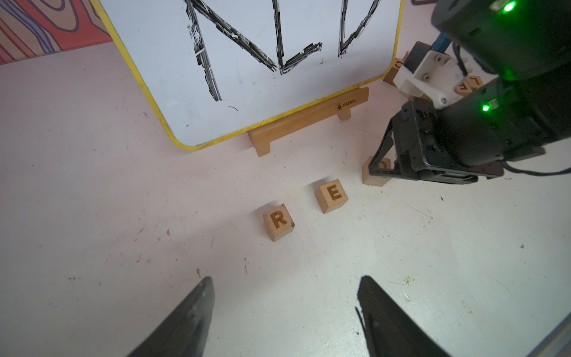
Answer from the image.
From the image, the width of the small light-wood cube located at [280, 225] is estimated at 3 cm.
Measured from the camera, the closer of the small light-wood cube located at [280, 225] and the wooden stand located at [337, 106] is the small light-wood cube.
